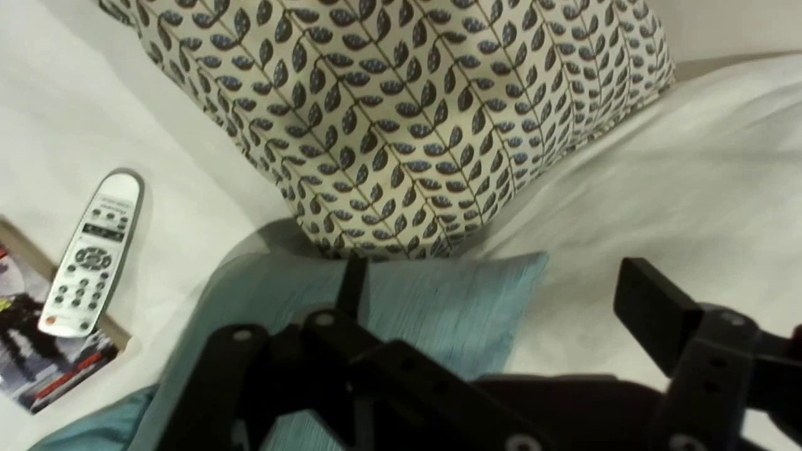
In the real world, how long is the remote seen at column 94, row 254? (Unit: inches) The longest measurement of the remote seen at column 94, row 254 is around 7.0 in.
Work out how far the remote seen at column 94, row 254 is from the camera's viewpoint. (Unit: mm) The remote seen at column 94, row 254 is at a depth of 454 mm.
